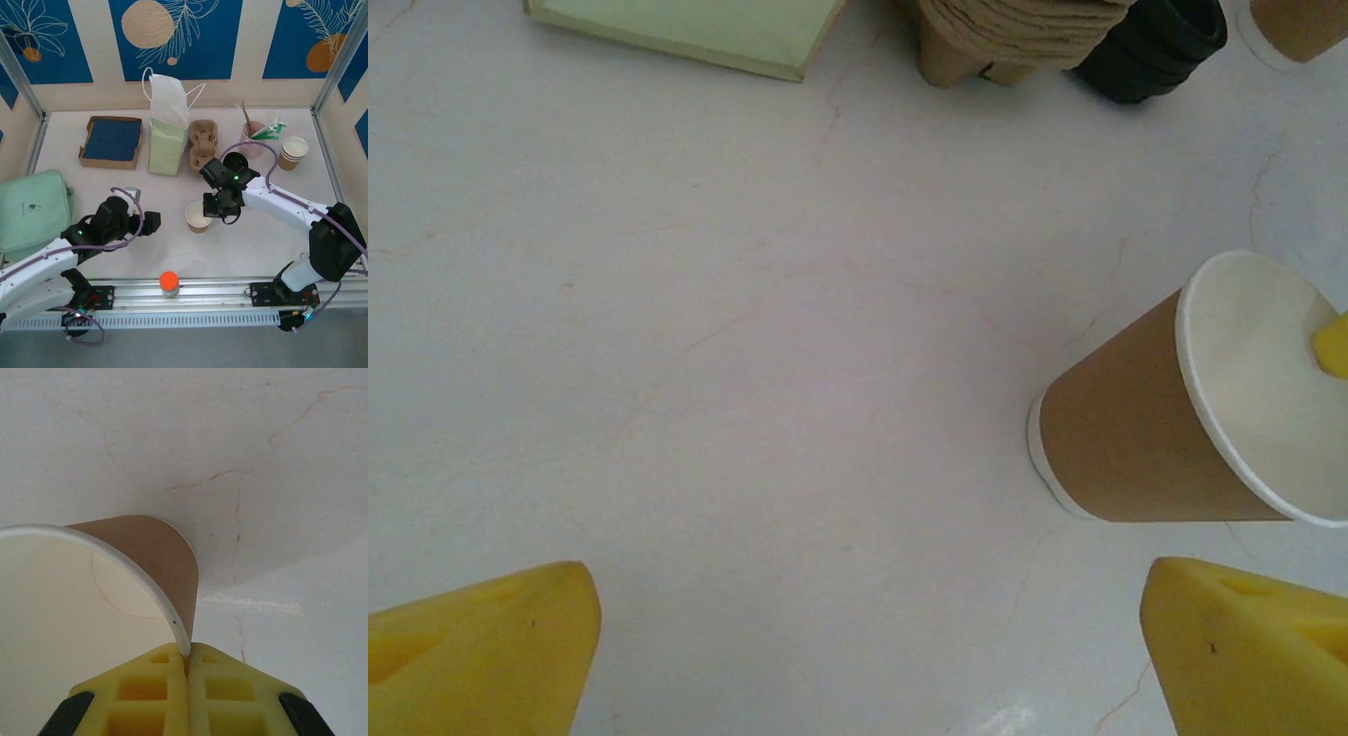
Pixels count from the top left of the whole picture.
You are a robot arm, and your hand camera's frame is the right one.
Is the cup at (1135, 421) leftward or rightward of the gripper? right
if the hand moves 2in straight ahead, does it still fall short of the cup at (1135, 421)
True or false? true
